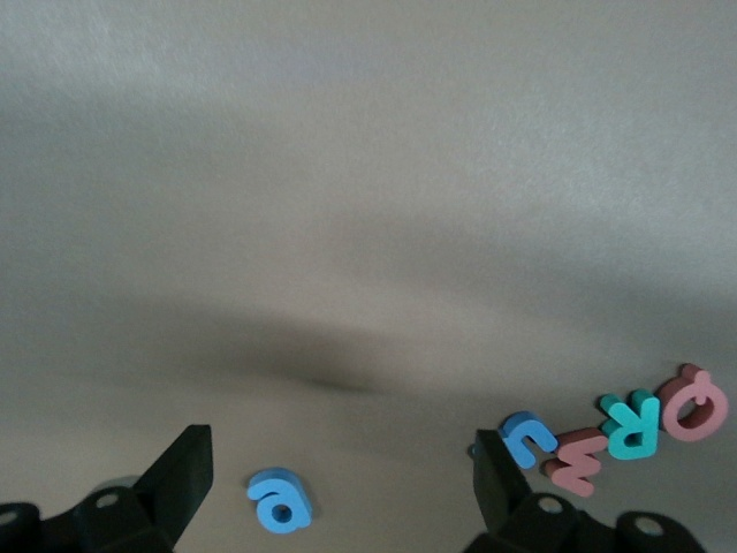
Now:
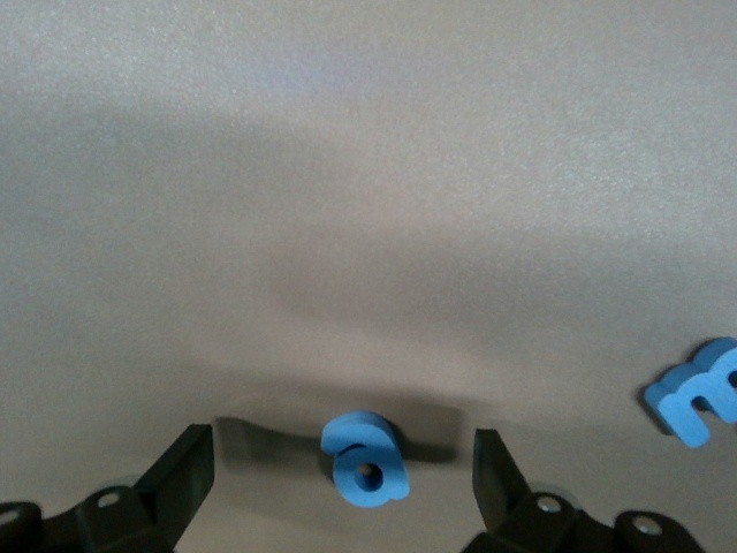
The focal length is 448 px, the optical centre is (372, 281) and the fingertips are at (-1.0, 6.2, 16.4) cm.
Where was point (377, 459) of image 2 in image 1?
[288, 502]
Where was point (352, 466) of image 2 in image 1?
[270, 507]
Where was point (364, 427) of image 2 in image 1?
[279, 481]
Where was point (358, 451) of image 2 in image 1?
[275, 496]
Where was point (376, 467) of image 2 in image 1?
[287, 507]
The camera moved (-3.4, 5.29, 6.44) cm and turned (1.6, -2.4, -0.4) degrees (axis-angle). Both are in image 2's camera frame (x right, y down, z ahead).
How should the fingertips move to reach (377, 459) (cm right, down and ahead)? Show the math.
In image 1: (288, 502)
Lens distortion: small
Without the rotation = (288, 502) rotated by (-1.6, 2.4, 0.4) degrees = (305, 516)
Disparity in x = 305 - 377 = -72 px
Pixels from centre = 305 - 372 = -67 px
Depth = (focal length · move right - pixels from centre · move ahead) / disparity = (448 · (-3.4) - (-67) · 6.44) / (-72) = (-1523.2 - (-431.48)) / (-72) = -1091.72 / (-72) = 15.2 cm
Right of the camera = (x - centre x) · depth / focal length = (377 - 372) · 15.2 / 448 = 0.2 cm
Down from the camera = (y - centre y) · depth / focal length = (459 - 281) · 15.2 / 448 = 6.0 cm
From the fingertips = (right, down, depth) - fingertips = (0.2, 6.0, 15.2) - (-1.0, 6.2, 16.4) = (1.2, -0.2, -1.2) cm
Between the fingers? yes
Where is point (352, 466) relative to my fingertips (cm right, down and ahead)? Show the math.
In image 1: (270, 507)
Lens distortion: small
Without the rotation = (270, 507) rotated by (-1.6, 2.4, 0.4) degrees = (287, 520)
Disparity in x = 287 - 352 = -65 px
Pixels from centre = 287 - 372 = -85 px
Depth = (focal length · move right - pixels from centre · move ahead) / disparity = (448 · (-3.4) - (-85) · 6.44) / (-65) = (-1523.2 - (-547.4)) / (-65) = -975.8 / (-65) = 15.0 cm
Right of the camera = (x - centre x) · depth / focal length = (352 - 372) · 15.0 / 448 = -0.7 cm
Down from the camera = (y - centre y) · depth / focal length = (466 - 281) · 15.0 / 448 = 6.2 cm
From the fingertips = (right, down, depth) - fingertips = (-0.7, 6.2, 15.0) - (-1.0, 6.2, 16.4) = (0.3, 0.0, -1.4) cm
Between the fingers? yes
